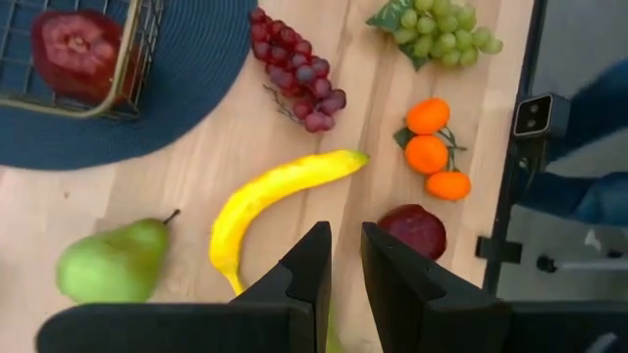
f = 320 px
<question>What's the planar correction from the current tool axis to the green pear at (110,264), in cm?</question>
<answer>17.6 cm left, then 9.5 cm down</answer>
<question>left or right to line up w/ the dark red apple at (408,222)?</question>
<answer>Right</answer>
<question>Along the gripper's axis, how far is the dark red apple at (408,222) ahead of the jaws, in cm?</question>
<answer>17.7 cm</answer>
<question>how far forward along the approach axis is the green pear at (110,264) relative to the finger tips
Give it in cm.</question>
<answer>11.7 cm</answer>
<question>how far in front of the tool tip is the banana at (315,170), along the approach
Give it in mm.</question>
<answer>199 mm</answer>
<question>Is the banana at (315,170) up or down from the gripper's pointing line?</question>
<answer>Down</answer>
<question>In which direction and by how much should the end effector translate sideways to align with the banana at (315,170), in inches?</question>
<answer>0.5 in left</answer>
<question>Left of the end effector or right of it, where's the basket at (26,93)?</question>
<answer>Left</answer>
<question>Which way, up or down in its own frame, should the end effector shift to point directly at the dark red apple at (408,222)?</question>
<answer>Down</answer>
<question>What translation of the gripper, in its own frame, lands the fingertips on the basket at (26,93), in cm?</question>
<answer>28.6 cm left, then 3.0 cm up, then 21.1 cm forward</answer>
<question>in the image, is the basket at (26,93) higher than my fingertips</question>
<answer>Yes</answer>
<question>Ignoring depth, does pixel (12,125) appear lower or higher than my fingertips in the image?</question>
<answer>Higher</answer>
